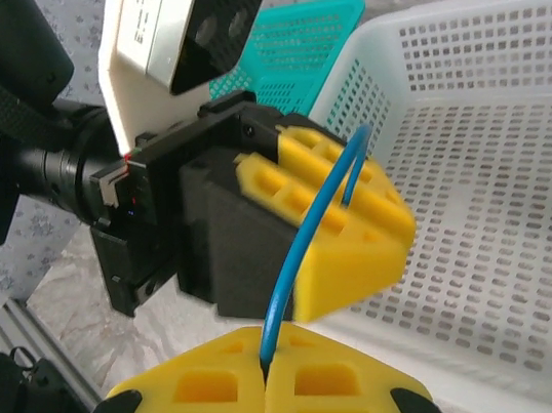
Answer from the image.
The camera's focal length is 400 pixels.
**Question:** From where this photo was taken, how far away is point (531, 313)? Answer in a sentence.
**Answer:** The camera sees point (531, 313) at a depth of 317 millimetres.

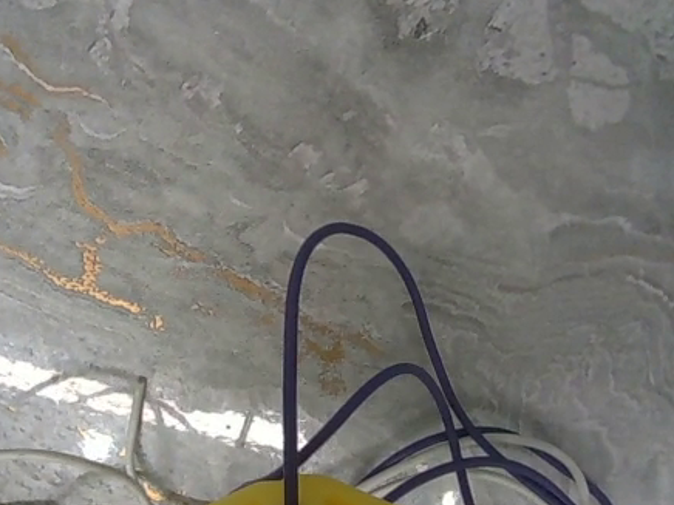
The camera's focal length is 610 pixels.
**Question:** From where this photo was taken, how far away is point (163, 306)? Answer in a sentence.
**Answer:** The camera sees point (163, 306) at a depth of 118 millimetres.

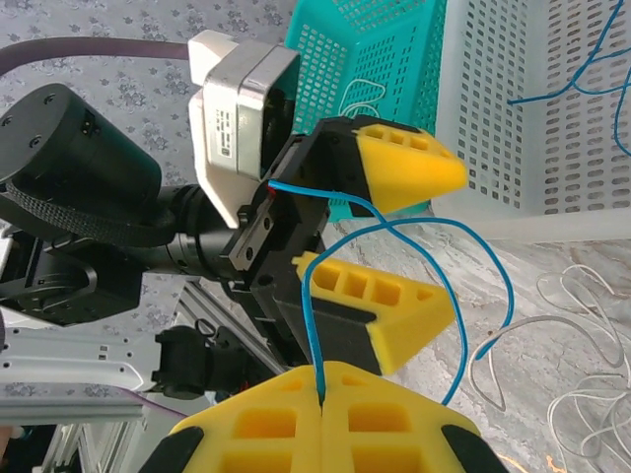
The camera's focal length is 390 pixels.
**Question:** From where this photo was taken, how far away is point (504, 404)? Answer in a sentence.
**Answer:** The camera sees point (504, 404) at a depth of 312 millimetres.

